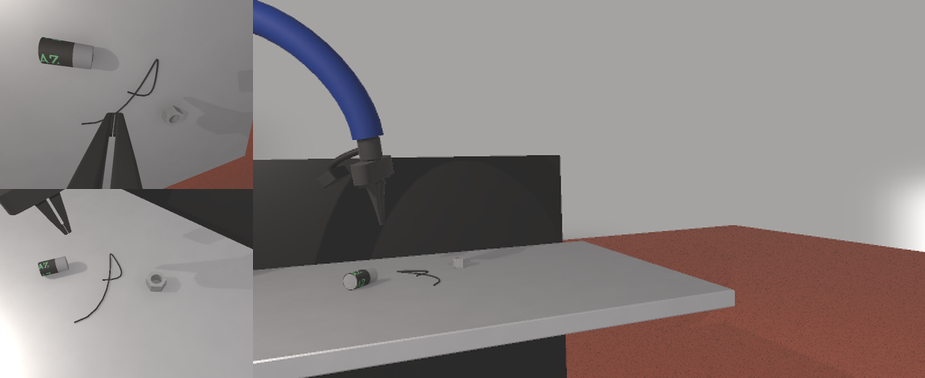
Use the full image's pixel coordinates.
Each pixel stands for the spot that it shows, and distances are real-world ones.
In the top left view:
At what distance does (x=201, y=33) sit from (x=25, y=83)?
0.287 metres

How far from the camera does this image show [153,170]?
44.2 centimetres

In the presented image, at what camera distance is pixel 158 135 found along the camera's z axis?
1.120 ft

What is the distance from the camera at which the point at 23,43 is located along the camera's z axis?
0.588 feet

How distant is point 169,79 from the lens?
25.0 cm

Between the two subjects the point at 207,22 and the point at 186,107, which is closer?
the point at 207,22

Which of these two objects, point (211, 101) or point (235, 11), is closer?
point (235, 11)

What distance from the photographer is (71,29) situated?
17.8 cm

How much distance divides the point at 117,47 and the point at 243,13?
20.6 centimetres

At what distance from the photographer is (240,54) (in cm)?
24.4

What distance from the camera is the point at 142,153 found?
375 mm

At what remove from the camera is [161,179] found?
0.493m

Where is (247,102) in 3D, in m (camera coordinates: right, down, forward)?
(0.305, 0.021, 0.330)

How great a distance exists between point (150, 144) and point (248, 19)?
12.86 inches

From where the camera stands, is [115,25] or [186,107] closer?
[115,25]

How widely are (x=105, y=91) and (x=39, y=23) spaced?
13.3 centimetres

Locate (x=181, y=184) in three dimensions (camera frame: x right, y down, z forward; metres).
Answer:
(0.917, 1.474, 2.237)
